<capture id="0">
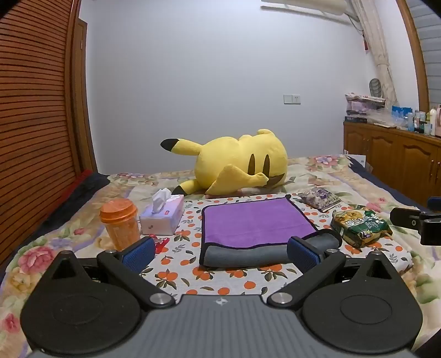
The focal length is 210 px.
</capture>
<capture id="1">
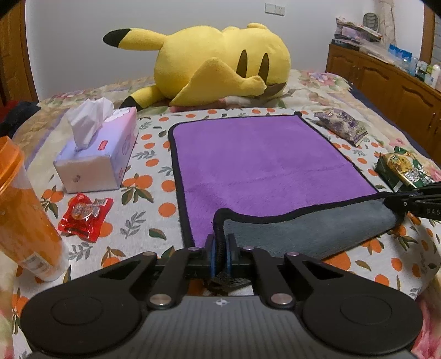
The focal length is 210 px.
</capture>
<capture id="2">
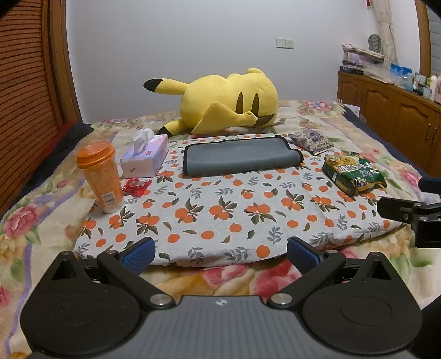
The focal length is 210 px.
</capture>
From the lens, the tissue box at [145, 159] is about 46.0 cm away.
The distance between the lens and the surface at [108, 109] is 159.7 cm.
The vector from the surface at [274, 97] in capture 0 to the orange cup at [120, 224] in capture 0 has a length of 176.7 cm.
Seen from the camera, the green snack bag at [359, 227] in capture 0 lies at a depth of 39.9 cm.
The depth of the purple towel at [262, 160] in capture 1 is 29.4 cm.
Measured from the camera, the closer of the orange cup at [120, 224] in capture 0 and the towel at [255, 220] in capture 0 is the orange cup.
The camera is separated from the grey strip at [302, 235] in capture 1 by 18.3 cm.
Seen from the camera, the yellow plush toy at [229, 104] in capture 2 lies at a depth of 70.0 cm.
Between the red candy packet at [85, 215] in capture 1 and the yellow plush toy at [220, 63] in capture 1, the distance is 37.4 cm.
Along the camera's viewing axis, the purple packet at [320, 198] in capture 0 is 60.4 cm out.
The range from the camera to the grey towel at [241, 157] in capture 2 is 50.6 cm.
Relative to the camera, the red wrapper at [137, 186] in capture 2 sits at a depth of 43.6 cm.
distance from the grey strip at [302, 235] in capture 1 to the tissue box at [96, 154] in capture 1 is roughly 24.3 cm
